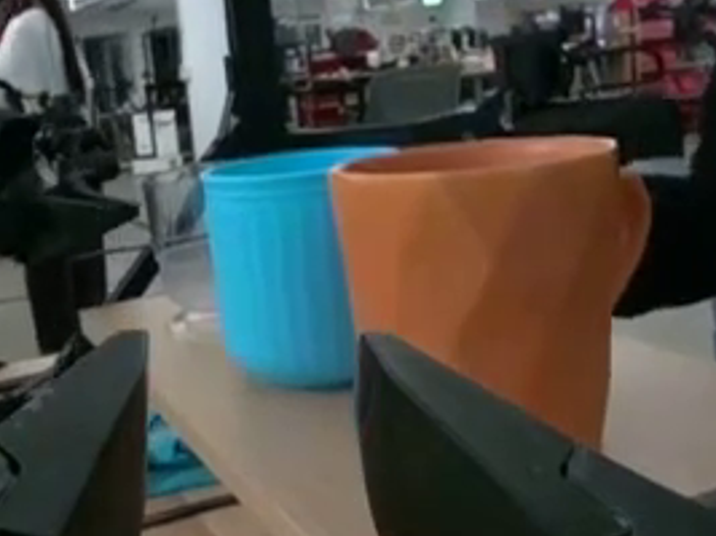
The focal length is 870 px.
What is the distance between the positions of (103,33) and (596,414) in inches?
207.63

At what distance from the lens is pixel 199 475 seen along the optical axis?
0.612 meters

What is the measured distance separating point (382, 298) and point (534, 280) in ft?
0.148

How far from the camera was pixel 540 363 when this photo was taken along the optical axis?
0.891 feet

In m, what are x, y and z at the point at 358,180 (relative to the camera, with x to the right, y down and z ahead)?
(-0.001, -0.027, 0.270)

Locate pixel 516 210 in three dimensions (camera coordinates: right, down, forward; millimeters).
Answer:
(43, -17, 256)

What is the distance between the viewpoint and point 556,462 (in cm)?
7.7

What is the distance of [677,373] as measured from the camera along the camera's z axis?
1.196 ft

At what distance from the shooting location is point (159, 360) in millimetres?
416

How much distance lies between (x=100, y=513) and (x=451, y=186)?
196 millimetres

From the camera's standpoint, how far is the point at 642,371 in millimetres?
372

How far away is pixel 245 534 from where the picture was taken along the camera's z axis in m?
0.549

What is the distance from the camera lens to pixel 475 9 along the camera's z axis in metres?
5.460

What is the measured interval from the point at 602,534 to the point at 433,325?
202 millimetres

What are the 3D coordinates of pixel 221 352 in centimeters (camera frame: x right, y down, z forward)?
(-6.7, 4.1, 41.6)

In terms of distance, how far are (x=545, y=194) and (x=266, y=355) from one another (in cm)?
14.7

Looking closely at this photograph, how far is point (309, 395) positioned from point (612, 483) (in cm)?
28.8

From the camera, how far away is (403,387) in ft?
0.298
